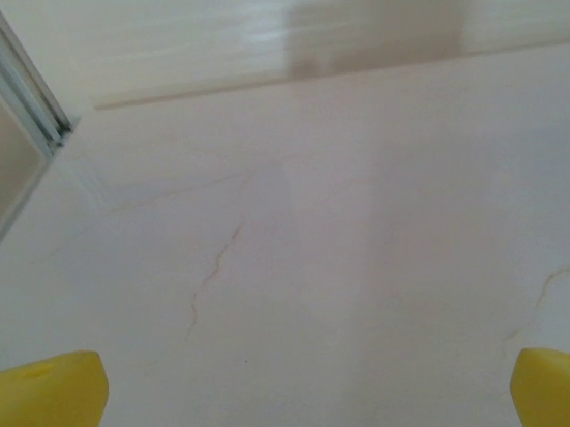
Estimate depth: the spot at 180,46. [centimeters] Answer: 45.4 cm
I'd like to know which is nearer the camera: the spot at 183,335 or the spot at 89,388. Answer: The spot at 89,388
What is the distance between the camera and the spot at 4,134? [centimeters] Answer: 45.5 cm
